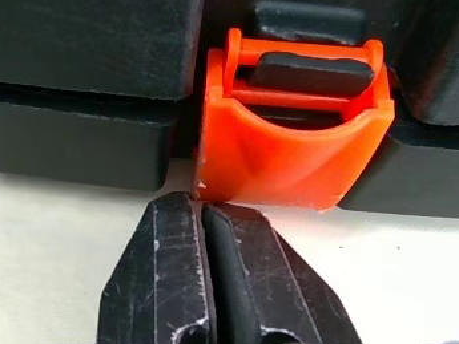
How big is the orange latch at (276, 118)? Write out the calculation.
Physical size ≈ 2.5 cm
Opposite edges: (204, 113), (387, 128)
Apparent size = √((387 - 204)² + (128 - 113)²) = 184 px
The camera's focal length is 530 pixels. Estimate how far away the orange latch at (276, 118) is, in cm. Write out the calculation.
Depth = focal length · physical size / apparent size = 530 · 2.5 / 184 = 7.2 cm
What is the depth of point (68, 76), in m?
0.07
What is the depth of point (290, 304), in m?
0.07
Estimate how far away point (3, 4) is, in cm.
6.4
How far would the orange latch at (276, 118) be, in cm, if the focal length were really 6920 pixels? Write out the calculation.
Depth = focal length · physical size / apparent size = 6920 · 2.5 / 184 = 94.0 cm
